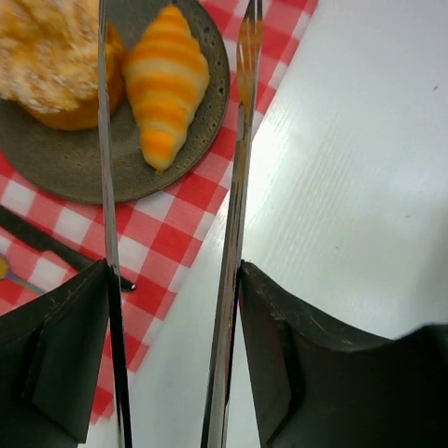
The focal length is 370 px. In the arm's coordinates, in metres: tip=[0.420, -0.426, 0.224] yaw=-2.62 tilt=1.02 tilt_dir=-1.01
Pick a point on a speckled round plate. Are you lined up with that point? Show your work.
Speckled round plate: pixel (58, 161)
Going straight down, the gripper lands at: (198, 274)
Gap right in the picture: about -0.137 m
Gap up in the picture: about 0.113 m
Picture right, in the arm's axes = (cos(yaw), sin(yaw)) = (cos(-2.62), sin(-2.62)) = (-0.867, -0.498)
Picture up, in the arm's axes = (-sin(yaw), cos(yaw)) = (0.498, -0.867)
Move = gap right * picture right + gap up * picture up = -0.137 * (-0.867, -0.498) + 0.113 * (0.498, -0.867) = (0.175, -0.030) m
Goal = tip + move = (0.420, -0.426) + (0.175, -0.030) = (0.595, -0.456) m
Length of the move = sqrt(0.175^2 + (-0.030)^2) = 0.178 m
Lined up (within 0.02 m)? 0.178 >= 0.02, so no
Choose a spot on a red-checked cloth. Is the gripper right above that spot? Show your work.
Red-checked cloth: pixel (163, 226)
Going straight down, the gripper lands at: (198, 274)
Gap right in the picture: about -0.033 m
Gap up in the picture: about 0.048 m
Picture right, in the arm's axes = (cos(yaw), sin(yaw)) = (cos(-2.62), sin(-2.62)) = (-0.867, -0.498)
Picture up, in the arm's axes = (-sin(yaw), cos(yaw)) = (0.498, -0.867)
Move = gap right * picture right + gap up * picture up = -0.033 * (-0.867, -0.498) + 0.048 * (0.498, -0.867) = (0.053, -0.025) m
Goal = tip + move = (0.420, -0.426) + (0.053, -0.025) = (0.473, -0.451) m
Length of the move = sqrt(0.053^2 + (-0.025)^2) = 0.059 m
Lined up (within 0.02 m)? 0.059 >= 0.02, so no
